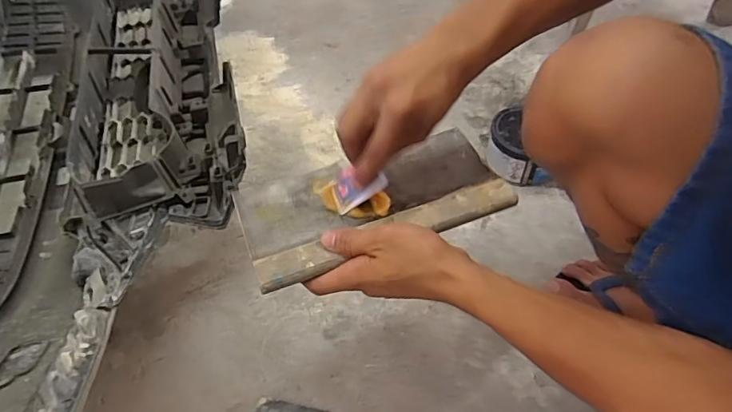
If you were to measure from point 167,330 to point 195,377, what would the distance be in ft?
0.28

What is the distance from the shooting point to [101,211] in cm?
61.0

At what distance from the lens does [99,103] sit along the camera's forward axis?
0.81 m

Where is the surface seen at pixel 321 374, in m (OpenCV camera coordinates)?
(-0.056, 0.212, 0.616)

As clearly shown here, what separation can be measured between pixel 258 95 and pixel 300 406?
629 mm

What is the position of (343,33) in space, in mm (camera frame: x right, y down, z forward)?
(-52, -395, 1120)

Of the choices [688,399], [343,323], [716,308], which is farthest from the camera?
[343,323]

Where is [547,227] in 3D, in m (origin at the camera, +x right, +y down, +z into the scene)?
(0.279, 0.033, 0.750)

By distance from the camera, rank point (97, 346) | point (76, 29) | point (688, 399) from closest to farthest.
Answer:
point (688, 399)
point (97, 346)
point (76, 29)

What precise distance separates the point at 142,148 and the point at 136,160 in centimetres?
3.5

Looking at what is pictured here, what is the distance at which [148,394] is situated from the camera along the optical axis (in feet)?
2.00

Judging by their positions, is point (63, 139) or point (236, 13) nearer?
point (63, 139)

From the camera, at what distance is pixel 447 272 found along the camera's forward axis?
0.37 m

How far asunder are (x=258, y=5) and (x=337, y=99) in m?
0.45

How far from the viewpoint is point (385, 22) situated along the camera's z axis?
1138mm

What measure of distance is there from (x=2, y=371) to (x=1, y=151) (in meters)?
0.48

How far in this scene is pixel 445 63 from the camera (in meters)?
0.40

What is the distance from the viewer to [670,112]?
29.2cm

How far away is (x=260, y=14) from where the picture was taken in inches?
47.25

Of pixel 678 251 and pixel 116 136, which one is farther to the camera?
pixel 116 136

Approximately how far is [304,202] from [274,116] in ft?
1.70

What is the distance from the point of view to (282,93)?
3.222 feet

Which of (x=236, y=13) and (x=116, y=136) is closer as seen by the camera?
(x=116, y=136)
